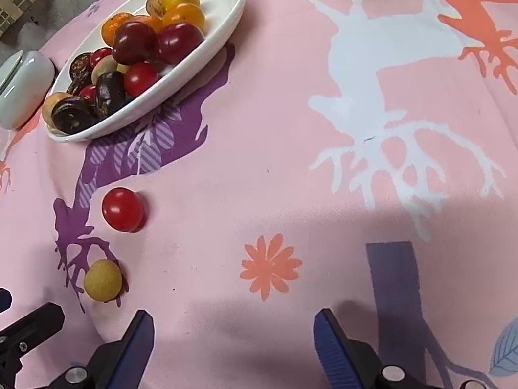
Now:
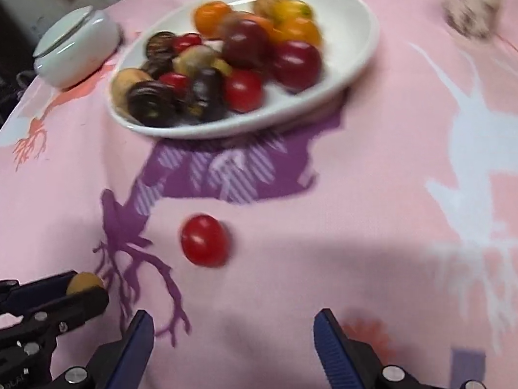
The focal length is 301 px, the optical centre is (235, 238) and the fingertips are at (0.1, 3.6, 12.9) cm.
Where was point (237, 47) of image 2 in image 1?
[122, 48]
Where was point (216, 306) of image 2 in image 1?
[143, 262]
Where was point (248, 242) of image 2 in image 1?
[161, 201]
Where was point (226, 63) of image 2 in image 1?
[121, 63]
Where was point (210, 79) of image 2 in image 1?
[110, 80]
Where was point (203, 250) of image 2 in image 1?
[121, 217]
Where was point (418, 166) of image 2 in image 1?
[300, 89]
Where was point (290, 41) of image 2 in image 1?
[170, 26]
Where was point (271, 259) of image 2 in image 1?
[180, 210]
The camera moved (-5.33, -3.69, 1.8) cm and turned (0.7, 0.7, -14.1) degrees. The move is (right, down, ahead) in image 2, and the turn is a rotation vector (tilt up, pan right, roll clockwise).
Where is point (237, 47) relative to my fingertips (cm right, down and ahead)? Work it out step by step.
Same point in image 1: (122, 48)
Lens distortion: too large to triangulate
Depth ≈ 17.8 cm
Right of the camera ≈ 0.1 cm
Down from the camera ≈ -13.1 cm
Offset = (right, down, depth) − fingertips = (0.1, -13.1, 17.8) − (0.1, 3.6, 12.9) = (0.0, -16.7, 4.9) cm
Is that point where the fingertips would close? no
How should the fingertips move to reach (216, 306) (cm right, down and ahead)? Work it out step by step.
Same point in image 1: (143, 262)
Lens distortion: small
With the camera's turn undone = (143, 262) rotated by (-0.7, -0.7, 14.1) degrees = (135, 242)
Parallax in x = 135 − 216 = -81 px
Pixels from centre = 135 − 235 = -100 px
Depth = (focal length × move right − pixels from centre × move ahead) / parallax = (301 × (-5.33) − (-100) × 1.8) / (-81) = (-1604.33 − (-180)) / (-81) = -1424.33 / (-81) = 17.6 cm
Right of the camera = (x − centre x) × depth / focal length = (216 − 235) × 17.6 / 301 = -1.1 cm
Down from the camera = (y − centre y) × depth / focal length = (306 − 238) × 17.6 / 301 = 4.0 cm
Offset = (right, down, depth) − fingertips = (-1.1, 4.0, 17.6) − (0.1, 3.6, 12.9) = (-1.2, 0.4, 4.7) cm
Is that point where the fingertips would close? no
